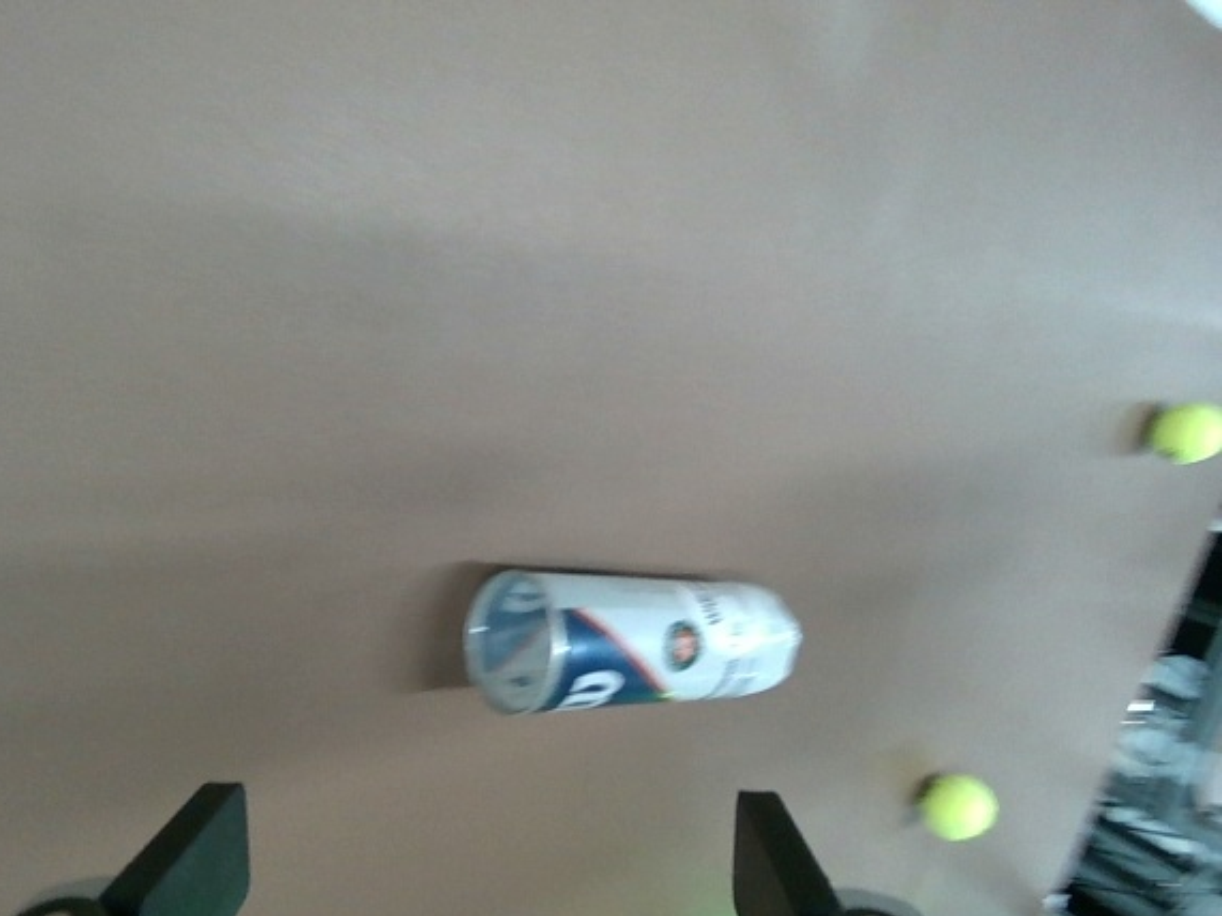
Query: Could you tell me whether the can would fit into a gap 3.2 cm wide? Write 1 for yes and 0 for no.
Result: 0
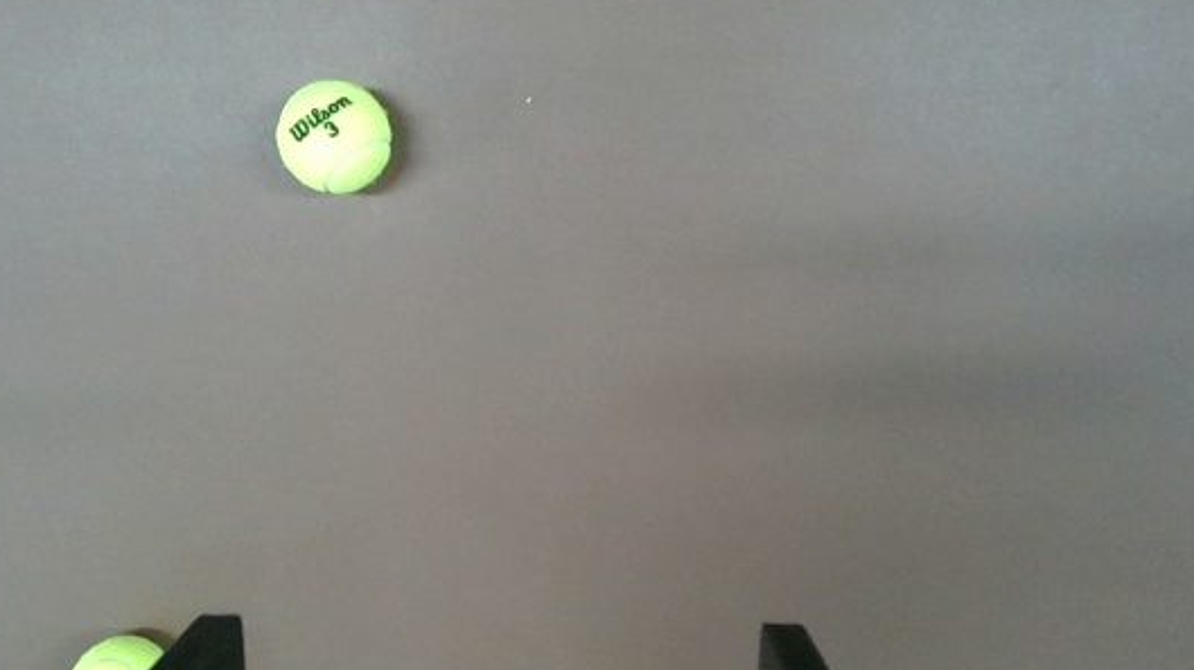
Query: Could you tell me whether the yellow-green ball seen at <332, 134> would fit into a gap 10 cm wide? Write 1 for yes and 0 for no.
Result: 1
